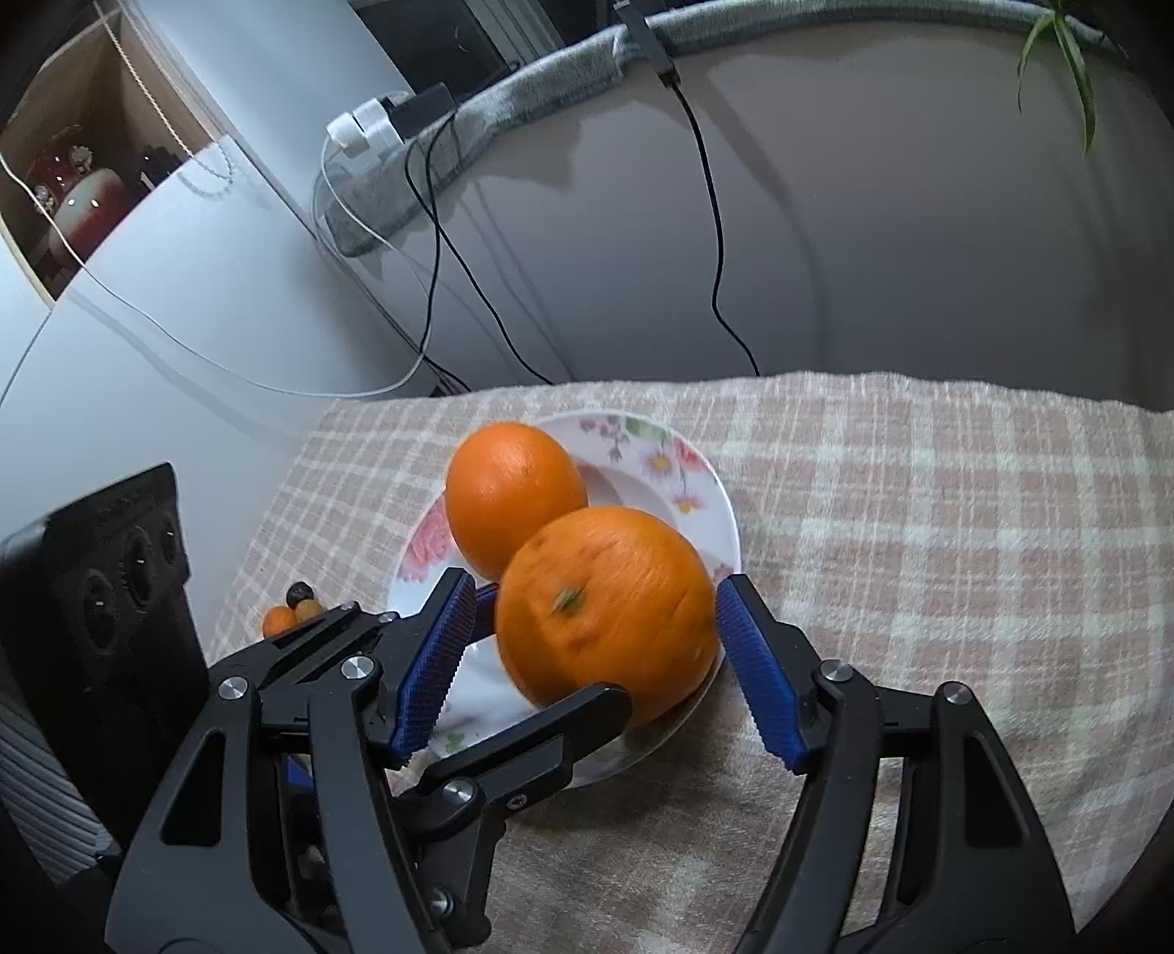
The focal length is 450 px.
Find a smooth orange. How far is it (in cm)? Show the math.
Location: (511, 478)
Edges: (452, 534), (558, 444)
Span in the image = √((558 − 452)² + (534 − 444)²) = 139 px
Actual span ≈ 6.1 cm
Depth = focal length × actual span ÷ span in the image = 450 × 6.1 ÷ 139 = 19.7 cm
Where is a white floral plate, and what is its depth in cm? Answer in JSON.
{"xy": [633, 461], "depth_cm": 21.3}
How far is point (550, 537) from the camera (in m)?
0.135
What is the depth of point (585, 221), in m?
0.356
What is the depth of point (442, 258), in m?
0.453
